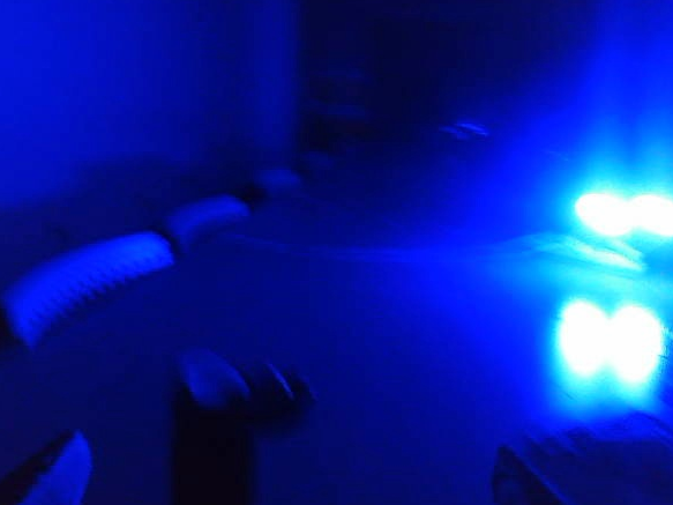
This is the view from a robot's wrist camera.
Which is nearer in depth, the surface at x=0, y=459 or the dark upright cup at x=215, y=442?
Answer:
the dark upright cup at x=215, y=442
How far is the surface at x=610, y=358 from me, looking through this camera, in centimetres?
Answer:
~94.3 cm
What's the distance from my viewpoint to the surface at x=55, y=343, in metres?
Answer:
~0.898 m
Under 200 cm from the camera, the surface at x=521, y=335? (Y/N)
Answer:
Y
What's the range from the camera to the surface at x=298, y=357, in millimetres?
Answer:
~889 mm
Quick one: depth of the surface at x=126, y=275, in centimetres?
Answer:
~122.7 cm
